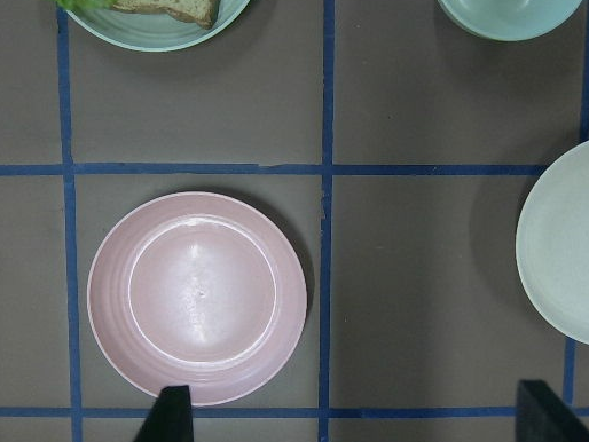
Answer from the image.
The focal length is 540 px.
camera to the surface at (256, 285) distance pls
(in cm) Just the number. 52.4
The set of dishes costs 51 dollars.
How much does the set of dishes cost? The set of dishes costs 51 dollars.
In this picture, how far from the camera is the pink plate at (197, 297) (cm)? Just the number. 52.8
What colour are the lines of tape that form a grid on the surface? The lines of tape are blue.
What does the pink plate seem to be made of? It seems to be made of plastic.
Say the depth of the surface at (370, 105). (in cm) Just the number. 49.3
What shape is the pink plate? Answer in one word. Round
